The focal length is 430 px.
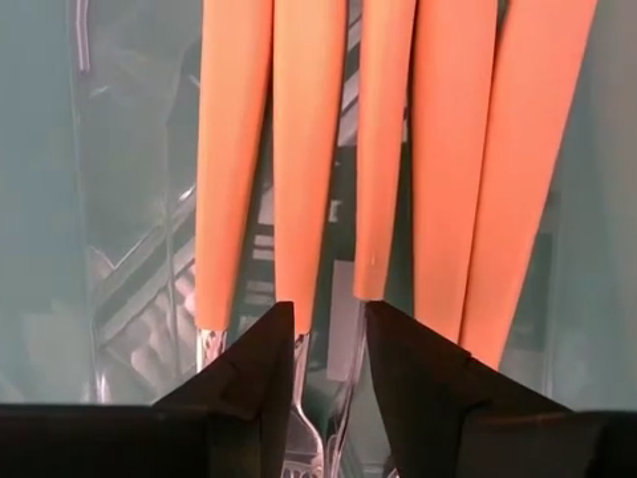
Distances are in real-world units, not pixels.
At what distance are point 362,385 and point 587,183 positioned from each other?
0.087 meters

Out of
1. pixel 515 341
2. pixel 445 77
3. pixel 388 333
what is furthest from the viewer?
pixel 515 341

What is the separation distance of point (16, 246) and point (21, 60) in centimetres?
6.3

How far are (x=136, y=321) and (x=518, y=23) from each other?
0.140 meters

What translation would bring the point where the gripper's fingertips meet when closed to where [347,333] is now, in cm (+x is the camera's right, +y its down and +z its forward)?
(0.6, 0.9, 2.3)

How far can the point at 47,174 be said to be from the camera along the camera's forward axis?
0.139 meters

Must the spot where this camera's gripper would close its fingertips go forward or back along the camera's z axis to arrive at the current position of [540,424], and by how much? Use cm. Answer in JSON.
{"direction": "back", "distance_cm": 6.4}

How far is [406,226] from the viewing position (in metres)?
0.128

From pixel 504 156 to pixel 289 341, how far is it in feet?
0.237

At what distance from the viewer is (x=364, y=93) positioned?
0.109m

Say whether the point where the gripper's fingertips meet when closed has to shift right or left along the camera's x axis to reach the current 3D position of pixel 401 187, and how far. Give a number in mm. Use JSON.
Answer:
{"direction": "right", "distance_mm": 21}

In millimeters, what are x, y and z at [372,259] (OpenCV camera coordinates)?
(14, 5, 114)

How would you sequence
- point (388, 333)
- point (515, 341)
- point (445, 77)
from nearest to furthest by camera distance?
1. point (388, 333)
2. point (445, 77)
3. point (515, 341)

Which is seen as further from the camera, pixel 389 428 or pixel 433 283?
pixel 433 283

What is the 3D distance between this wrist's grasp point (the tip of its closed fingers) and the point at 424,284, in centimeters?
2.8

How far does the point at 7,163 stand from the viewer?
0.140 metres

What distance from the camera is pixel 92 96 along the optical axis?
0.134 meters

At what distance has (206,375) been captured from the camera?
65 mm

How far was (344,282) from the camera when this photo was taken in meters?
0.131

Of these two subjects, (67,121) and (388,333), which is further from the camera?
(67,121)

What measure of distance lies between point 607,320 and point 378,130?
87mm

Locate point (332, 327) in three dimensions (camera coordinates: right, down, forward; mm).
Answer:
(4, 27, 133)

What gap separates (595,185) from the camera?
12.4 cm

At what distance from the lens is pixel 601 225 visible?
0.126 metres

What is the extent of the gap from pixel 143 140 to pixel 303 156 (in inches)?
2.22

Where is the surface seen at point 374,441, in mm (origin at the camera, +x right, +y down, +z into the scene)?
(18, 64, 136)

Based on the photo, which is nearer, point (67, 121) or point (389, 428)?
point (389, 428)
